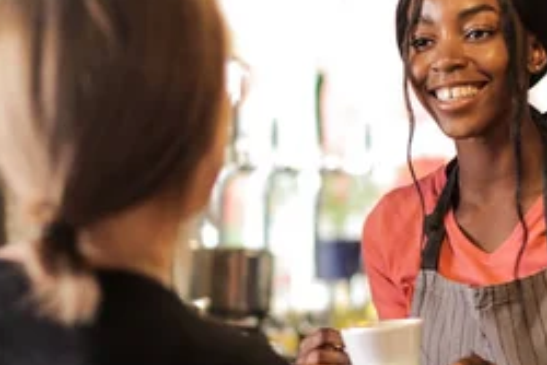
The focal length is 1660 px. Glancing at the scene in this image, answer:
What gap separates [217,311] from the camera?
534 cm

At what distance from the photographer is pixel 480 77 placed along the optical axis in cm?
222

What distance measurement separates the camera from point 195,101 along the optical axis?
42.8 inches

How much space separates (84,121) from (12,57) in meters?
0.07

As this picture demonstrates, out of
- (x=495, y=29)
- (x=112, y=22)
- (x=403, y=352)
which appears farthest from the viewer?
(x=495, y=29)

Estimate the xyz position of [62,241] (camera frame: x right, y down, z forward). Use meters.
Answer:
(-0.14, 0.04, 1.10)

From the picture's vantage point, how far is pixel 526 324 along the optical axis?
2.17 metres

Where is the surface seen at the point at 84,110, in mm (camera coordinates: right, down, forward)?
(-122, -46, 1067)

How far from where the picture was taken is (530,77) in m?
2.29

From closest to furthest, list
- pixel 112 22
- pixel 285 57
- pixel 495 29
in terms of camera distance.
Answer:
pixel 112 22
pixel 495 29
pixel 285 57

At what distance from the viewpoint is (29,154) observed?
1.09 m

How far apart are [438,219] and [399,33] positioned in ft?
0.87

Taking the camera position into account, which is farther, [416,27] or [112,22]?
[416,27]

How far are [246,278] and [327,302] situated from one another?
6.52 ft

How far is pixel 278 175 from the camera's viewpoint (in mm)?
6737

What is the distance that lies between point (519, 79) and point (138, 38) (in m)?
1.23

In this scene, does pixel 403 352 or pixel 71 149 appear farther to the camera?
pixel 403 352

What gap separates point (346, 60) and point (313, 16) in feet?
4.69

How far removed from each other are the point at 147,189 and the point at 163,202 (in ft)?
0.07

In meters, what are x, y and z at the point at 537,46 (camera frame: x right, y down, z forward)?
(0.36, -0.19, 2.28)

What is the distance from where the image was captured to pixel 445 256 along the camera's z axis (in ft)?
7.57

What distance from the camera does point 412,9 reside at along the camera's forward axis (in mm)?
2281

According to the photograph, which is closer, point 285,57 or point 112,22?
point 112,22
